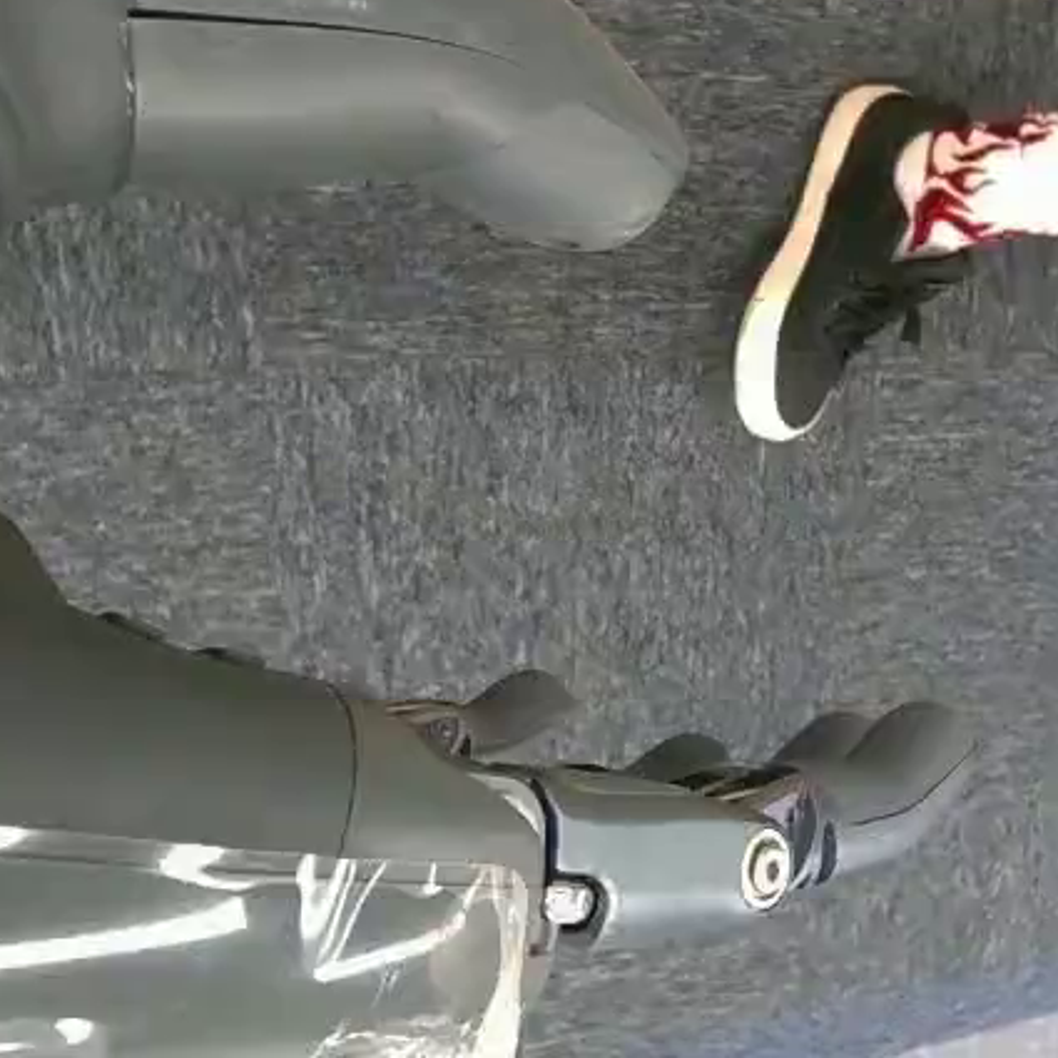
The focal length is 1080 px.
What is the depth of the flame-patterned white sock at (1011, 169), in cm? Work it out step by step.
Physical size ≈ 7.5 cm
Edge pixels: (1005, 123), (1020, 232)
Size in the image = √((1020 - 1005)² + (232 - 123)²) = 110 px
Distance = focal length · physical size / size in the image = 1080 · 7.5 / 110 = 73.6 cm
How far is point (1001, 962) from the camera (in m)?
1.210
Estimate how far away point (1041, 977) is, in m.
1.242
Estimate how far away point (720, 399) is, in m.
0.879
